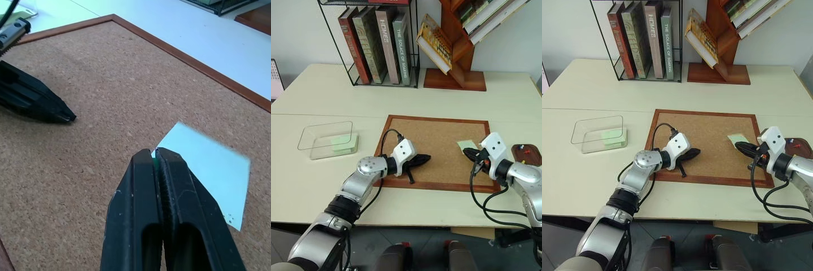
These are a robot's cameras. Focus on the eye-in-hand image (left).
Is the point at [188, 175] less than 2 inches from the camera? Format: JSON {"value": false}
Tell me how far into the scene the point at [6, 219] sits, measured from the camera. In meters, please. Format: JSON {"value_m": 0.139}
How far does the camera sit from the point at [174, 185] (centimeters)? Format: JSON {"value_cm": 6.8}
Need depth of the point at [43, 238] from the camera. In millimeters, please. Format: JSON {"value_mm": 134}
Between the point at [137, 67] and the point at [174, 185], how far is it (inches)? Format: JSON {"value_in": 8.9}
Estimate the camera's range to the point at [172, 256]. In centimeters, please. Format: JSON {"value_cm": 6.3}
